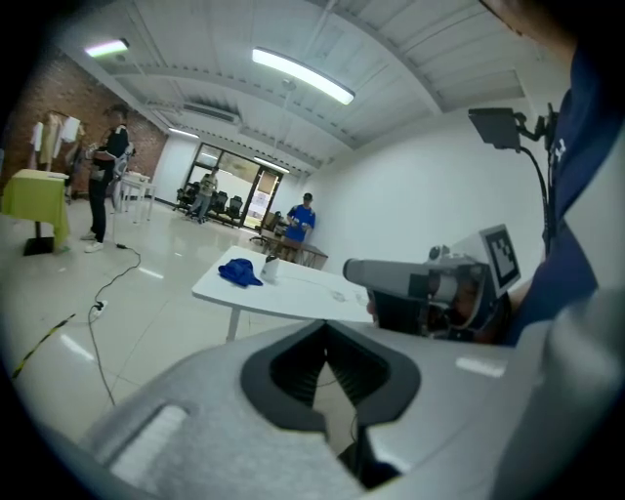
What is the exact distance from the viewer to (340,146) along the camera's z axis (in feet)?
8.895

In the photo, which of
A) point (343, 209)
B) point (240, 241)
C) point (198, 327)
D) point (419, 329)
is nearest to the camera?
point (419, 329)

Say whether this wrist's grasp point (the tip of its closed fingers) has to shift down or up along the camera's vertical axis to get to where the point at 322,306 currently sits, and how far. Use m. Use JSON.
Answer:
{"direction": "down", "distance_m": 0.187}

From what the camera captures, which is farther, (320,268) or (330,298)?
(320,268)

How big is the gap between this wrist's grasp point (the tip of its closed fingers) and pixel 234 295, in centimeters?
41.6

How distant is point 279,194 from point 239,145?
2002 mm

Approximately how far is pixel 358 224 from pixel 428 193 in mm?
845

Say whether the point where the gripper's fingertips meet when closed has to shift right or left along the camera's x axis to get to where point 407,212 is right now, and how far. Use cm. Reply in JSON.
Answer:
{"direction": "right", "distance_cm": 78.2}

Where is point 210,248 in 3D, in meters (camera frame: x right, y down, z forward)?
(-2.055, 0.013, 2.404)

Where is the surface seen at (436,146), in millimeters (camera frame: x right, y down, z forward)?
(1110, -966, 1018)

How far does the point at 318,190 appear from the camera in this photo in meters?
3.348

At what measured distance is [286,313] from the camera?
1.431 ft

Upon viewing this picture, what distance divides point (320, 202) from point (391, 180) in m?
1.746

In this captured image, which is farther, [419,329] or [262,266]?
[262,266]

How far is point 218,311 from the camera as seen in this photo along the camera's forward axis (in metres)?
1.159

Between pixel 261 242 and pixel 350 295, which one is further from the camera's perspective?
pixel 261 242

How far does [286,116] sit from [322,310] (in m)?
3.259

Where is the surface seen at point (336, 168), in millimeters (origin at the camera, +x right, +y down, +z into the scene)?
(357, -1692, 2899)

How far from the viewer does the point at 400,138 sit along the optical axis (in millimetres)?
1463

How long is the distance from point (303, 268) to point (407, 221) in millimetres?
975

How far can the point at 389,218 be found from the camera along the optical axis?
136.3 centimetres

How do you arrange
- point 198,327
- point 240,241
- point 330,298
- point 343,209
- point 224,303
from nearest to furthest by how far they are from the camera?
point 224,303
point 330,298
point 198,327
point 343,209
point 240,241

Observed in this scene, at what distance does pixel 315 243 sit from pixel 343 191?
1001mm

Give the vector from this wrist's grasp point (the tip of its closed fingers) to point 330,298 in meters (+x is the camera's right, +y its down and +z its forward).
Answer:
(0.045, 0.191, 0.580)

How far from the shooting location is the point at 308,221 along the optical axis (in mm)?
2714

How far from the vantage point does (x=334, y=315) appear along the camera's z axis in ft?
1.759

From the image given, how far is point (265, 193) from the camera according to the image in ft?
13.582
